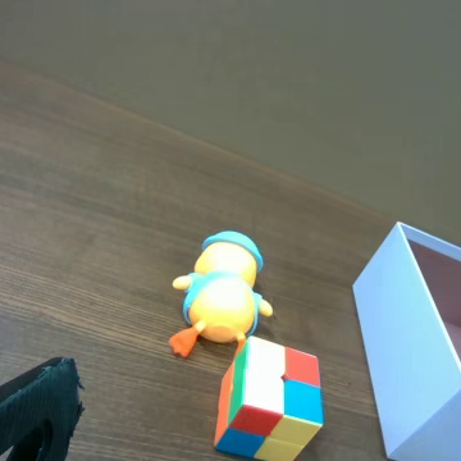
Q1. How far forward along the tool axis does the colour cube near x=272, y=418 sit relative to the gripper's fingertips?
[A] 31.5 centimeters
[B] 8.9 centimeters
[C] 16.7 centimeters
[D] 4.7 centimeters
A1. [B] 8.9 centimeters

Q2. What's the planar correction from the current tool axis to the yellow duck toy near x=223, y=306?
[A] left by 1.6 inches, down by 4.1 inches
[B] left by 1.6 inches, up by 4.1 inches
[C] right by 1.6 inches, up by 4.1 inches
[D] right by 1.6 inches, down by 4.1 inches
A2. [A] left by 1.6 inches, down by 4.1 inches

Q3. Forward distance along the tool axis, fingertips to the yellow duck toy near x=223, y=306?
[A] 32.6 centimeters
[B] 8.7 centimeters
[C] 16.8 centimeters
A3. [C] 16.8 centimeters

